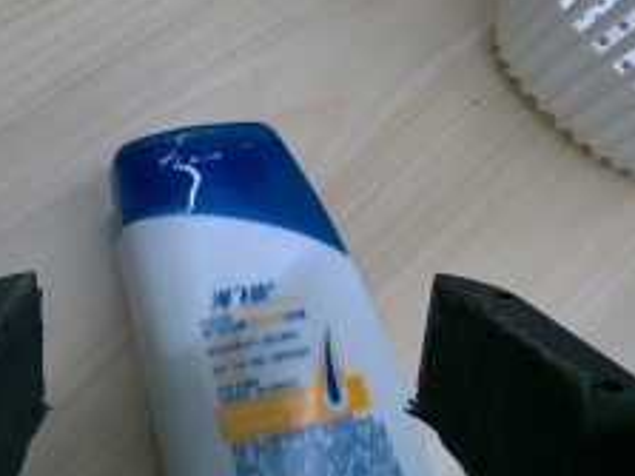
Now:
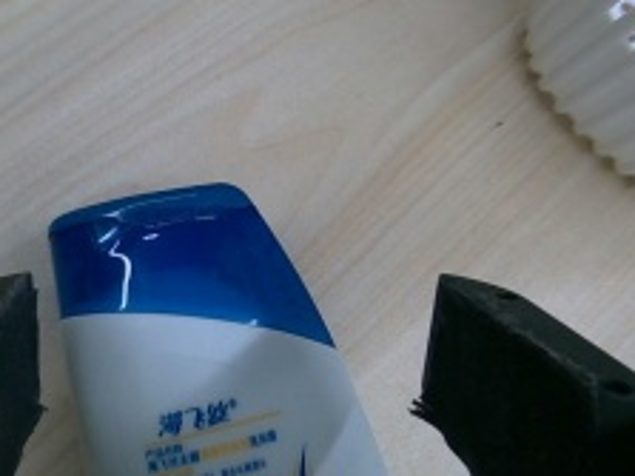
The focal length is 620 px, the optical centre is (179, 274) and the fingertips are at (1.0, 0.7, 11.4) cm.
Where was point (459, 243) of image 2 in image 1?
[446, 197]
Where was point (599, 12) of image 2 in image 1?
[552, 4]
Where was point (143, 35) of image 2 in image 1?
[180, 22]
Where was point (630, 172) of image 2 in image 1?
[585, 141]
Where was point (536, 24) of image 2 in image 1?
[503, 20]
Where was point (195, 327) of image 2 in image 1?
[243, 226]
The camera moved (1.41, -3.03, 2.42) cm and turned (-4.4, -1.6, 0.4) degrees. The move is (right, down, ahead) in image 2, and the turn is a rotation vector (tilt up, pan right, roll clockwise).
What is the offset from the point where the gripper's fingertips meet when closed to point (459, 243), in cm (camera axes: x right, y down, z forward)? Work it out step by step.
In image 1: (446, 197)
Lens distortion: small
Without the rotation = (446, 197) rotated by (4.4, 1.6, -0.4) degrees = (470, 145)
Parallax in y = 145 - 243 = -98 px
Pixels from centre = 145 - 274 = -129 px
Depth = (focal length * move down - pixels from centre * move ahead) / parallax = (620 * (-3.03) - (-129) * 2.42) / (-98) = (-1878.6 - (-312.18)) / (-98) = -1566.42 / (-98) = 16.0 cm
Right of the camera = (x - centre x) * depth / focal length = (459 - 179) * 16.0 / 620 = 7.2 cm
Down from the camera = (y - centre y) * depth / focal length = (243 - 274) * 16.0 / 620 = -0.8 cm
From the fingertips = (right, down, depth) - fingertips = (7.2, -0.8, 16.0) - (1.0, 0.7, 11.4) = (6.2, -1.5, 4.6) cm
Would the fingertips close on that exact spot? no
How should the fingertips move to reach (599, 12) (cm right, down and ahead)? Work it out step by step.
In image 1: (552, 4)
Lens distortion: small
Without the rotation = (552, 4) rotated by (4.4, 1.6, -0.4) degrees = (589, -63)
Parallax in y = -63 - 12 = -75 px
Pixels from centre = -63 - 274 = -337 px
Depth = (focal length * move down - pixels from centre * move ahead) / parallax = (620 * (-3.03) - (-337) * 2.42) / (-75) = (-1878.6 - (-815.54)) / (-75) = -1063.06 / (-75) = 14.2 cm
Right of the camera ≈ 9.8 cm
Down from the camera ≈ -6.0 cm
From the fingertips = (right, down, depth) - fingertips = (9.8, -6.0, 14.2) - (1.0, 0.7, 11.4) = (8.8, -6.7, 2.8) cm
Would the fingertips close on that exact spot? no
